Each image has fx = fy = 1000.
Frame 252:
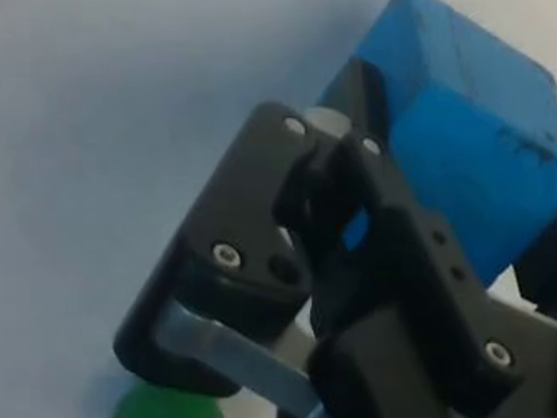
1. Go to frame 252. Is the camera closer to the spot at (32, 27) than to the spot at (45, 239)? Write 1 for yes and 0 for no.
1
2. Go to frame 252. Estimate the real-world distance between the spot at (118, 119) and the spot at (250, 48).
About 4.8cm.
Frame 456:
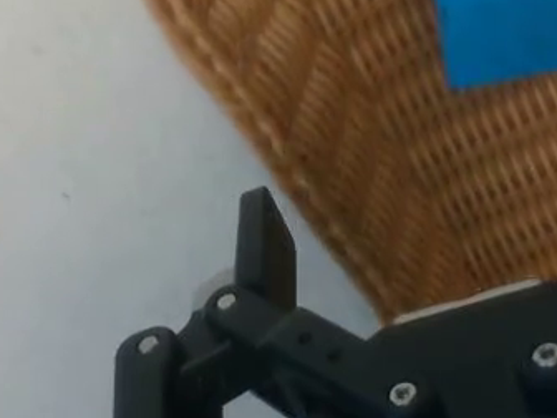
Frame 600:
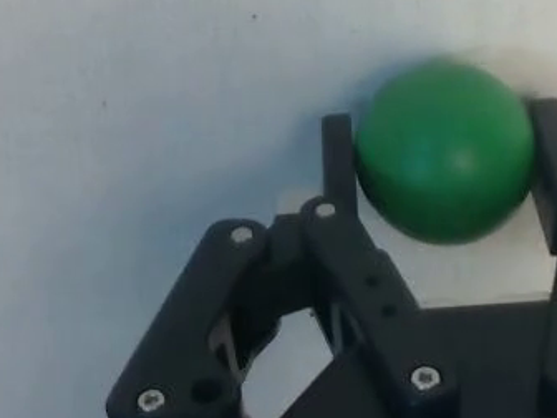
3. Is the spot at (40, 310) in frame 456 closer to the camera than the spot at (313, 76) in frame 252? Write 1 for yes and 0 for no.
0
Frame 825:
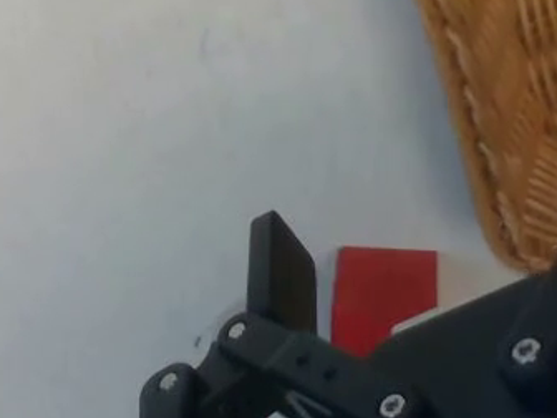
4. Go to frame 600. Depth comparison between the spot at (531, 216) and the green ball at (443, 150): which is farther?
The spot at (531, 216).
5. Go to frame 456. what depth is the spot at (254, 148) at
About 34.7cm.
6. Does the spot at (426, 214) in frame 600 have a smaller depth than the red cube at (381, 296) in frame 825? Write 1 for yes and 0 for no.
1
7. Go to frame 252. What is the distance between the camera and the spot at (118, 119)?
About 32.2cm.
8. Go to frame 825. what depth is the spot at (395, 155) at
About 45.5cm.
